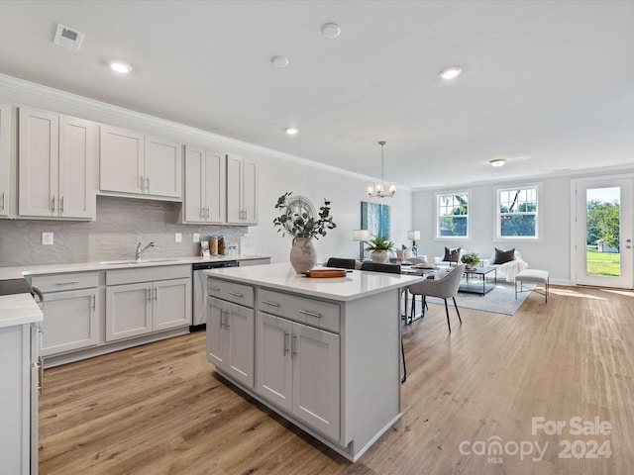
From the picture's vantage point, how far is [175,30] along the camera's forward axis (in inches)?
81.9

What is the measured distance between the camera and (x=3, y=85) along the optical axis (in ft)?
8.95

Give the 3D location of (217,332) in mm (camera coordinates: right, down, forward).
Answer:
(-809, 777, 2434)

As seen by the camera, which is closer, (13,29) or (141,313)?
(13,29)

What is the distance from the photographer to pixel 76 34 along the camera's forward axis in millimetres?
2119

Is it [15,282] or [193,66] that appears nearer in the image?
[15,282]

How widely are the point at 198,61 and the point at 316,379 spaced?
2.56m

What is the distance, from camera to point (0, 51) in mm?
2330

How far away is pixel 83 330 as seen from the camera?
275 cm

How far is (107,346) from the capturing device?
2990mm

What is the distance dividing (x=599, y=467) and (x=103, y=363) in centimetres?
364

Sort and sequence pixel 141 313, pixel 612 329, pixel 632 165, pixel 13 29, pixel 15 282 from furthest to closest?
1. pixel 632 165
2. pixel 612 329
3. pixel 141 313
4. pixel 13 29
5. pixel 15 282

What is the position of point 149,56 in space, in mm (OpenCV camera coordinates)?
(-1338, -1440, 2385)

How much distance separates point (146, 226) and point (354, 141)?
307 centimetres

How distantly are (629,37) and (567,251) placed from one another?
6.09 m

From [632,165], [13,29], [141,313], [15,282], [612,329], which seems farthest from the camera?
[632,165]

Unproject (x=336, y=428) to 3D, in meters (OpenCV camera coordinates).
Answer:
(0.10, 0.99, 1.55)

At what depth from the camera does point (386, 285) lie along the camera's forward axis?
1761 mm

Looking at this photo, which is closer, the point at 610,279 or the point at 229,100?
the point at 229,100

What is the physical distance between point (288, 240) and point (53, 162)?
3.27 m

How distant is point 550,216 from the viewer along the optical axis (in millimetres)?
7031

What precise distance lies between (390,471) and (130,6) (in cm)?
305

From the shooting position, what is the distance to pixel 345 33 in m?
2.09
